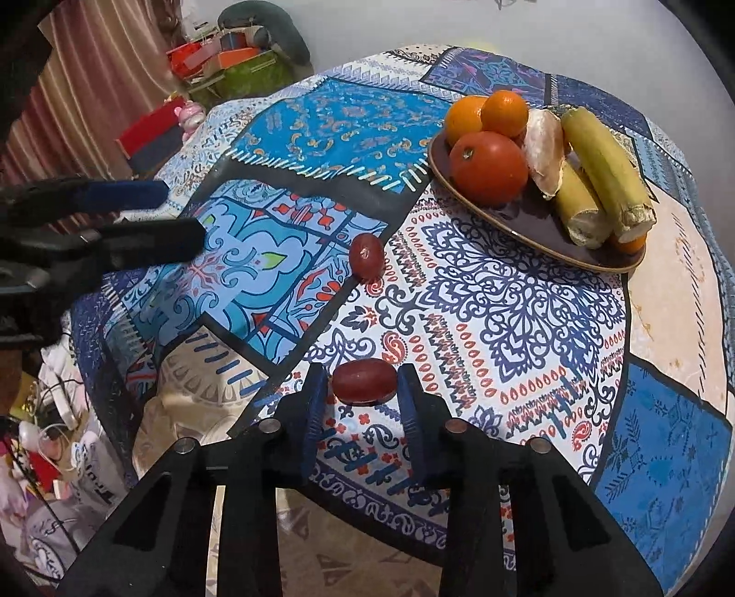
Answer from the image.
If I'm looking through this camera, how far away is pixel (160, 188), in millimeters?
About 121 mm from the camera.

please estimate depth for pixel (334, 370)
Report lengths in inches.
4.7 in from the camera.

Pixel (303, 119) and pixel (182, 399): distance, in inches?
It comes to 11.4 in.

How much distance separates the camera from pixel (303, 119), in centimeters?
Maybe 26.0 cm.

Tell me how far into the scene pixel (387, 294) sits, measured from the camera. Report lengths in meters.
It's 0.150 m away.

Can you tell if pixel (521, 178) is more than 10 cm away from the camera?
Yes

